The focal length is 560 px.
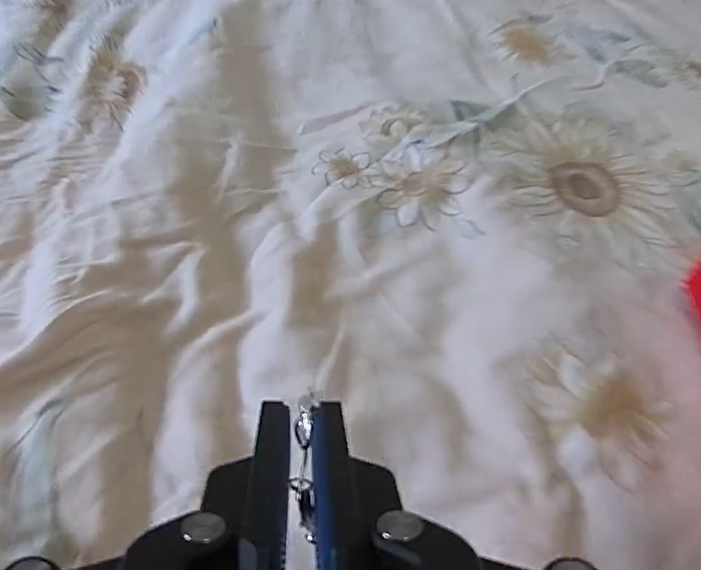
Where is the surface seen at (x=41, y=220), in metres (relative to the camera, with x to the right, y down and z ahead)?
(-0.181, -0.037, 0.291)

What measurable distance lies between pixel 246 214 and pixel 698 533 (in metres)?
0.288

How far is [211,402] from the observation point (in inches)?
9.40

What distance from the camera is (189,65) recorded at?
366mm

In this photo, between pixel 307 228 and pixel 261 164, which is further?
pixel 261 164

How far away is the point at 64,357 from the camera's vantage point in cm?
22.5

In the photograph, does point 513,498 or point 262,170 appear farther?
point 262,170

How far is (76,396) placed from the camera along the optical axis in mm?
220

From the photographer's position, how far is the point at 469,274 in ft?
0.950

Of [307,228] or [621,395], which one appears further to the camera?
[307,228]

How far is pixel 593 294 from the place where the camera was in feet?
0.906

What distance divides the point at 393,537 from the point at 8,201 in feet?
1.064

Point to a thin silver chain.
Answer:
[302, 481]

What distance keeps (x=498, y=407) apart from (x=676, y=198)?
209 mm

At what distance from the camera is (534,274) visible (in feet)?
0.920

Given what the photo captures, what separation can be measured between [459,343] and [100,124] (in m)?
0.283

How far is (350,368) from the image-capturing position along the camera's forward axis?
0.832 feet

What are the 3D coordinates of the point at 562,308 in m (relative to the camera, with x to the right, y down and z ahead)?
(0.107, 0.012, 0.268)
